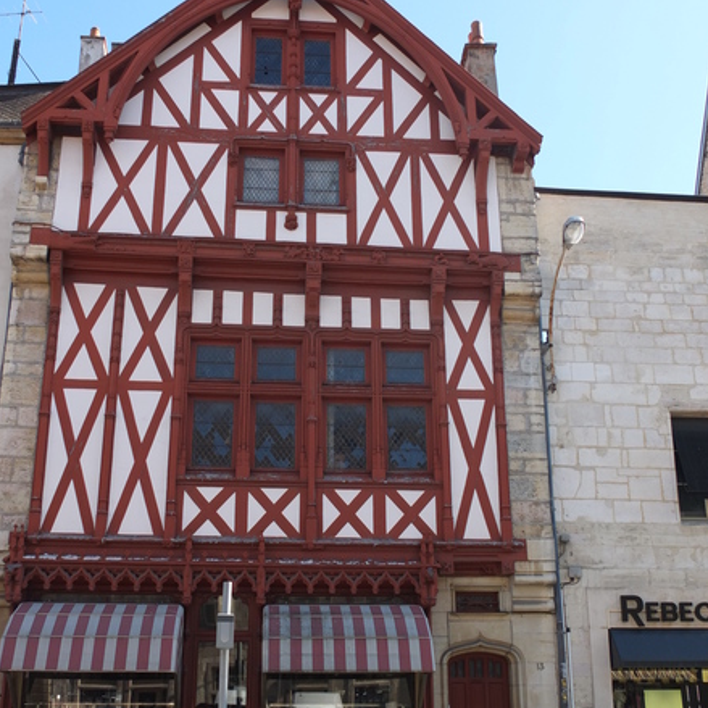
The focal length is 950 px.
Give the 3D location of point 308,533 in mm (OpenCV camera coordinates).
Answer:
(-615, 2436, 12812)

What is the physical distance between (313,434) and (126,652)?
3.80m

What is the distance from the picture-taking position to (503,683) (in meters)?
13.1

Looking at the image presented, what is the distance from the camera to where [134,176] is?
14.6 meters

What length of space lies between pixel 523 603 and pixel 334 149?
748 cm

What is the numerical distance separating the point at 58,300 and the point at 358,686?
6.91 metres

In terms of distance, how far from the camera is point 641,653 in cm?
1308

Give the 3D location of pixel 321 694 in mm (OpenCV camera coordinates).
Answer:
(-436, 4601, 12658)

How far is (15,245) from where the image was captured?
13.8 metres

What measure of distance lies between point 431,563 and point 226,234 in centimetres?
572

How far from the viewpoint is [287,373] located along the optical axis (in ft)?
45.8

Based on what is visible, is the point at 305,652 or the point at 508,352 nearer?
the point at 305,652

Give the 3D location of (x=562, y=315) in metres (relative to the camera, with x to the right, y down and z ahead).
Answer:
(3.29, -0.61, 15.04)

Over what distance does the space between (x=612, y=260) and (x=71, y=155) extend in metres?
8.70

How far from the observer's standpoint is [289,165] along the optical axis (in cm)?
1476

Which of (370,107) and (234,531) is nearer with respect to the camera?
(234,531)

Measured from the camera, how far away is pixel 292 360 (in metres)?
14.0

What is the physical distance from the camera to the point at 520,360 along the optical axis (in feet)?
47.2

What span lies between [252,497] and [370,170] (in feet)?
18.0

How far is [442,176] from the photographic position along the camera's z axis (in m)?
15.1
